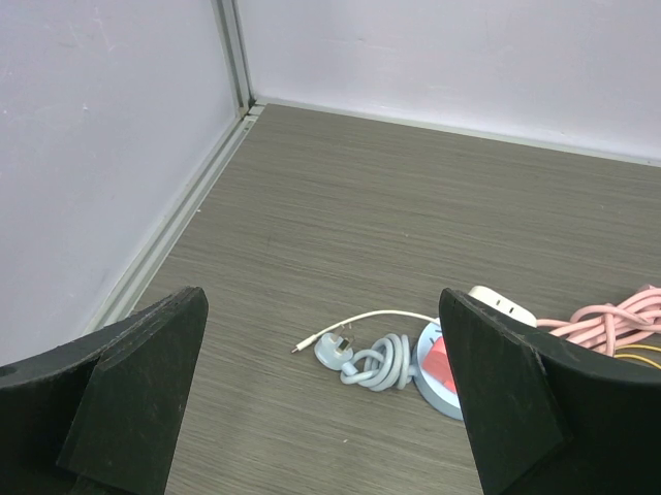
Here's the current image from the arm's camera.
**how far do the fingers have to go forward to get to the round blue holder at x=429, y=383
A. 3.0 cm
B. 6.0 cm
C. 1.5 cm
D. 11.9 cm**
B. 6.0 cm

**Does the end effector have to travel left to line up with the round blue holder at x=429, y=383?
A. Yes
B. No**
B. No

